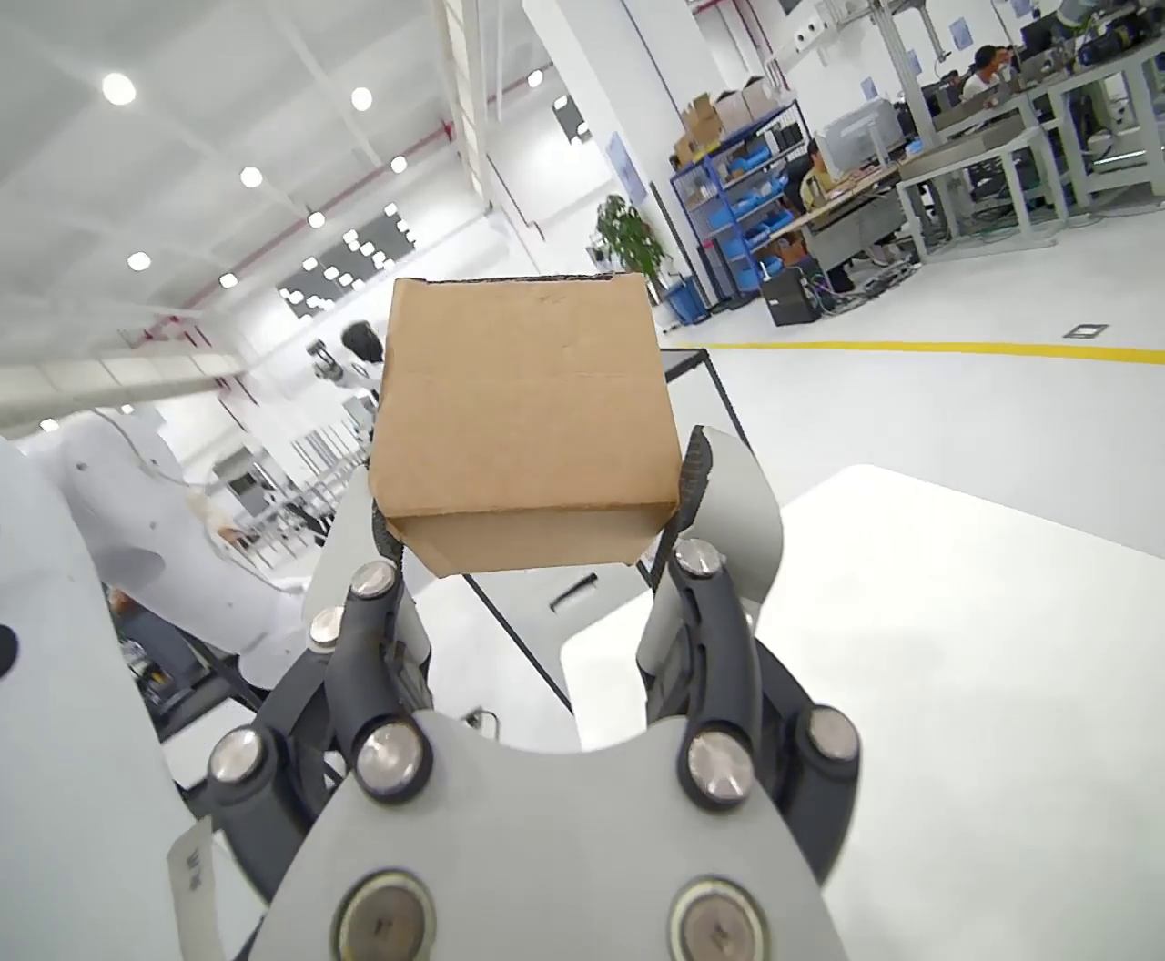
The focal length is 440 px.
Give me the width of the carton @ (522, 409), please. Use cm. About 7.9 cm.
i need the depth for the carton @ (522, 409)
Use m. Depth: 0.119 m.
